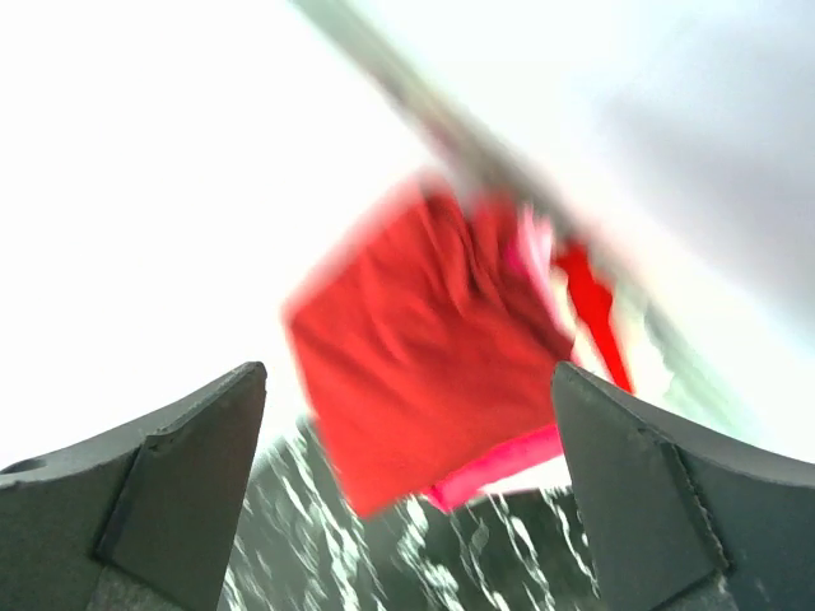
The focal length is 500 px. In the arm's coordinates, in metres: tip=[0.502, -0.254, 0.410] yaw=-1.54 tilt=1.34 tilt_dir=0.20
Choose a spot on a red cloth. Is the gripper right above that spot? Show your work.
Red cloth: at (428, 349)
Where the gripper would land: (663, 474)
Error right in the image ≈ -0.130 m
Error up in the image ≈ 0.094 m
Image right, in the arm's axes = (cos(yaw), sin(yaw)) = (cos(-1.54), sin(-1.54)) = (0.031, -1.000)
Image up, in the arm's axes = (-sin(yaw), cos(yaw)) = (1.000, 0.031)
Move = error right * image right + error up * image up = -0.130 * (0.031, -1.000) + 0.094 * (1.000, 0.031) = (0.090, 0.133) m
Goal = tip + move = (0.502, -0.254) + (0.090, 0.133) = (0.592, -0.121) m
Length of the move = sqrt(0.090^2 + 0.133^2) = 0.161 m
Lined up (within 0.02 m)? 0.161 >= 0.02, so no
